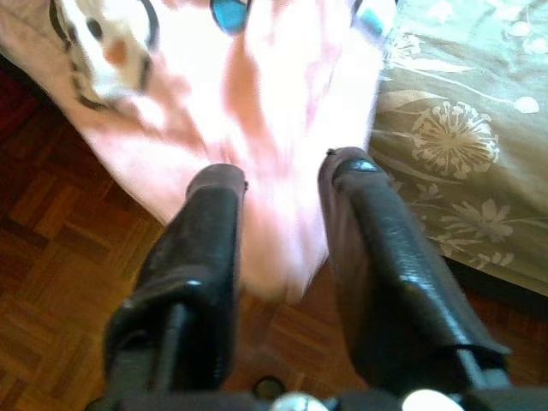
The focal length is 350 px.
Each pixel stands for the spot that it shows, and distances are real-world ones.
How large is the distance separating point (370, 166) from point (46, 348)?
2.768 feet

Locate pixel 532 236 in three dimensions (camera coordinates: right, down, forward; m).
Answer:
(0.323, 0.042, 0.414)

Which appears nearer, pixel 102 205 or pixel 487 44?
pixel 487 44

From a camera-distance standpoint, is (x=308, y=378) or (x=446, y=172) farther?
(x=308, y=378)

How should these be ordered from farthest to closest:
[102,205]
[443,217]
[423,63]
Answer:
1. [102,205]
2. [443,217]
3. [423,63]

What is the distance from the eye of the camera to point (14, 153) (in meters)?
0.841

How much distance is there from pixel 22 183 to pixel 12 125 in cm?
14.9

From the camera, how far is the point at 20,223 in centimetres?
79.8

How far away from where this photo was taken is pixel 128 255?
75.5 cm

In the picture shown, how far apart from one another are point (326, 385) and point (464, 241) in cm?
40.3

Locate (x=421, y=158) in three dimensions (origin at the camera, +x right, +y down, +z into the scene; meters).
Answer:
(0.170, -0.050, 0.380)

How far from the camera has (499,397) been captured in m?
0.051

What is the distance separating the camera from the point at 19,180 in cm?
82.4

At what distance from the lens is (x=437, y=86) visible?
36.8 cm

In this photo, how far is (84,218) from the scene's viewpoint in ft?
2.590

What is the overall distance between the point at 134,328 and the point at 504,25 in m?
0.498

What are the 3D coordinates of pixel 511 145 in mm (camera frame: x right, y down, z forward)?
(256, -62, 356)

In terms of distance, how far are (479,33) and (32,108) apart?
3.132ft

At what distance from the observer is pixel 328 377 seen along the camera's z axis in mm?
683

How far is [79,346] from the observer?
70.0 centimetres

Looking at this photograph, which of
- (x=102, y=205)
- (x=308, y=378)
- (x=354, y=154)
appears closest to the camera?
(x=354, y=154)

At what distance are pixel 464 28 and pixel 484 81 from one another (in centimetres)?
7.2
